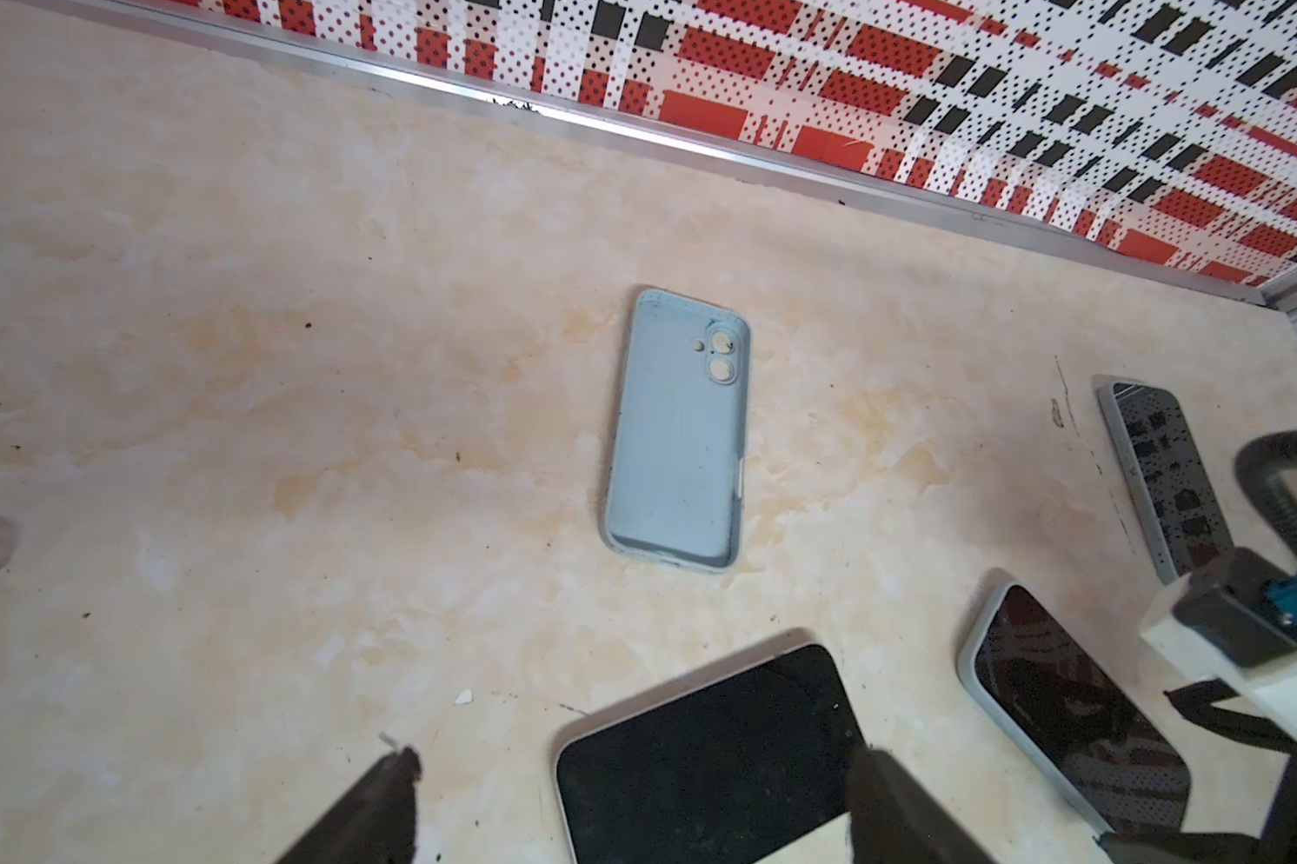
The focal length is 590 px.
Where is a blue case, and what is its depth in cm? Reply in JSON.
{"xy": [671, 521], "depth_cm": 30.4}
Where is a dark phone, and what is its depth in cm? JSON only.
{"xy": [688, 789], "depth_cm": 25.5}
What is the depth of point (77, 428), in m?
0.240
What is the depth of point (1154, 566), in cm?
40.6
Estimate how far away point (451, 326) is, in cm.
30.7
